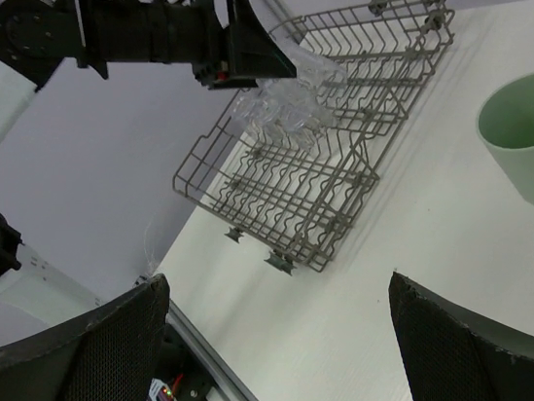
What forward distance along the gripper's axis separates the fingertips from the green cup, in cm? Number only.
Answer: 25.0
left or right to line up w/ the green cup?
Answer: right
